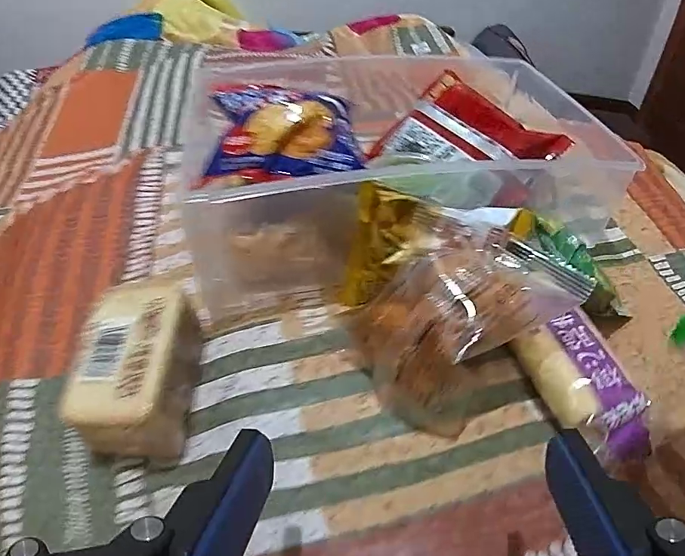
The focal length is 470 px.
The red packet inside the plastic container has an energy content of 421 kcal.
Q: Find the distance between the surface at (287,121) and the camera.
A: 21.8 cm.
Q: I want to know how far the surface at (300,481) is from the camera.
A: 17.1 cm.
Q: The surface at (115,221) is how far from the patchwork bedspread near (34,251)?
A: 6.8 cm.
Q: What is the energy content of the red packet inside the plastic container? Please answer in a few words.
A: 421 kcal.
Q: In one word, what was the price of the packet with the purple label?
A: Unknown
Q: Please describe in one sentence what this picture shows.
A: Several packaged food items lie in and around a clear plastic container on a multicoloured patterned cloth, with two dark gripper fingers visible at the bottom edge.
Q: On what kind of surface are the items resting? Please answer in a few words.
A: A multicoloured patterned cloth.
